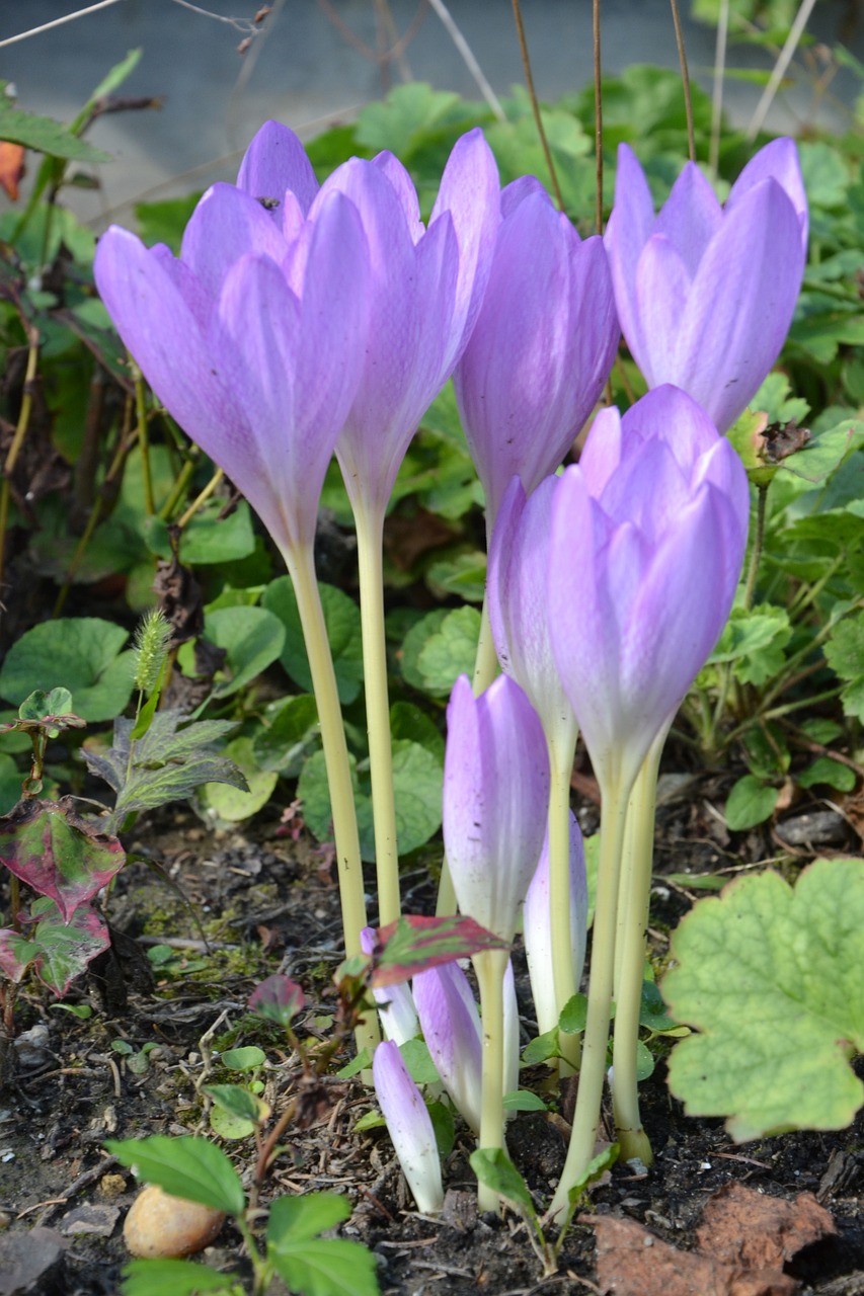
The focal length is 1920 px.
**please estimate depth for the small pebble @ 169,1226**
I'd estimate 33.1 centimetres.

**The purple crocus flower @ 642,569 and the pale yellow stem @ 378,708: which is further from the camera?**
That would be the pale yellow stem.

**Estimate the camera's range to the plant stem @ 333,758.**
Its depth is about 33.5 centimetres.

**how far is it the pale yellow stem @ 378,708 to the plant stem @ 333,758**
Roughly 1.3 centimetres in a straight line.

